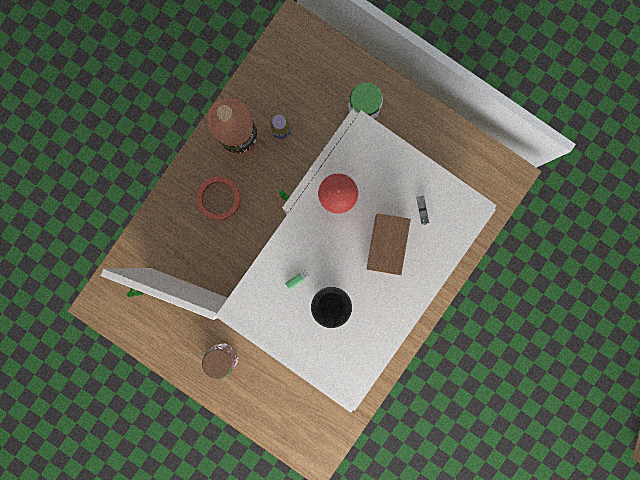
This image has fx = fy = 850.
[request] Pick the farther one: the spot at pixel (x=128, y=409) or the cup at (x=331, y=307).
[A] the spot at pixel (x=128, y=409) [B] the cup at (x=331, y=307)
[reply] [A] the spot at pixel (x=128, y=409)
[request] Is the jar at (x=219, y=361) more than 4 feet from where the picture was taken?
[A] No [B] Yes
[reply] [B] Yes
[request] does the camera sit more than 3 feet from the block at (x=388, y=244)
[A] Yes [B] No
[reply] [A] Yes
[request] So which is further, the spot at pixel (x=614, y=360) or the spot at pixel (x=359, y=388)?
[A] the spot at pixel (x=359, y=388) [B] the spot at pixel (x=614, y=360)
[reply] [B] the spot at pixel (x=614, y=360)
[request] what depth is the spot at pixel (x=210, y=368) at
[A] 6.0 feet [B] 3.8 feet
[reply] [A] 6.0 feet
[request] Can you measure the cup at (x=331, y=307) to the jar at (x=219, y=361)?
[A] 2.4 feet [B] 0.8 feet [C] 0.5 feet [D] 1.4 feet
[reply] [D] 1.4 feet
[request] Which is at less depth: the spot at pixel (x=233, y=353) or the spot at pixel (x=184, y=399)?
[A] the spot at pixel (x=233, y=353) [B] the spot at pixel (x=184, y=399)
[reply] [A] the spot at pixel (x=233, y=353)
